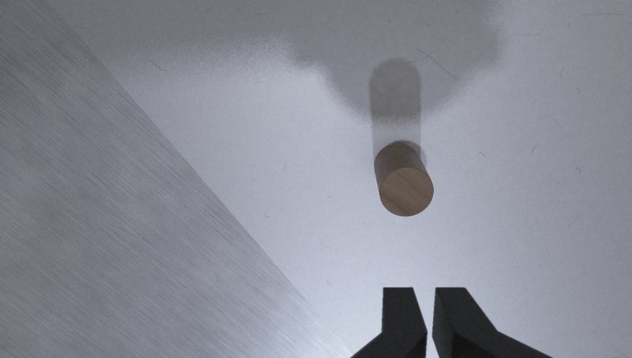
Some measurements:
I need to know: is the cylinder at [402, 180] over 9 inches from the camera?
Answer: Yep
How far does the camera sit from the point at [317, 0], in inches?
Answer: It's roughly 13.2 inches from the lens.
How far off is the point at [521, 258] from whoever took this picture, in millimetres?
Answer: The depth is 396 millimetres.
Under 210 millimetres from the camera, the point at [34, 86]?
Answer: Nope
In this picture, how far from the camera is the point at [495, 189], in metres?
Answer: Roughly 0.377 metres.
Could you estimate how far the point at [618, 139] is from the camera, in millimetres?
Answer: 360 millimetres from the camera.
